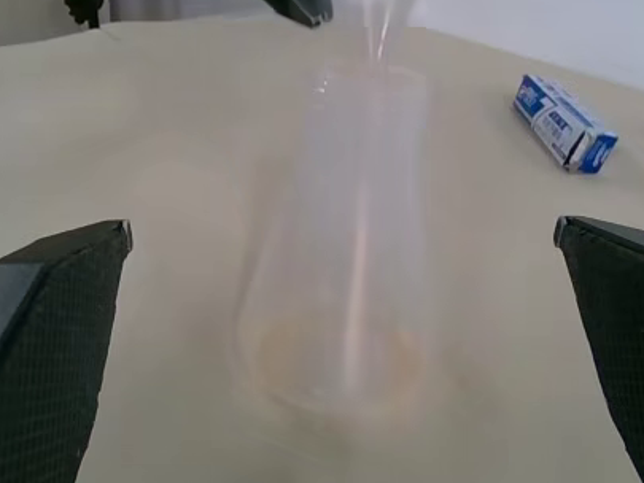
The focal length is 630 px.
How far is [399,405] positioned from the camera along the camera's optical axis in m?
0.272

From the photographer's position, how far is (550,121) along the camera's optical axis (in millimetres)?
528

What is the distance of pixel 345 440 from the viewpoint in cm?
25.4

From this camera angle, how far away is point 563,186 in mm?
477

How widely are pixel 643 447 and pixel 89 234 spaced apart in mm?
80

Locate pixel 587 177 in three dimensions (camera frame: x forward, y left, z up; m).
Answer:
(0.496, -0.211, 0.051)

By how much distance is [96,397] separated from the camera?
0.087 meters

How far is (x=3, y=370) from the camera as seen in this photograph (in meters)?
0.061

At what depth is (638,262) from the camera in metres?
0.080

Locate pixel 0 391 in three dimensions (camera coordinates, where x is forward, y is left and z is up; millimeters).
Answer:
(61, 31, -15)

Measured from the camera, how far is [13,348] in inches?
2.48

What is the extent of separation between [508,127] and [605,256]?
508 mm

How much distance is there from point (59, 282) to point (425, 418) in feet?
0.709

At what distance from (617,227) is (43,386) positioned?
0.082 m
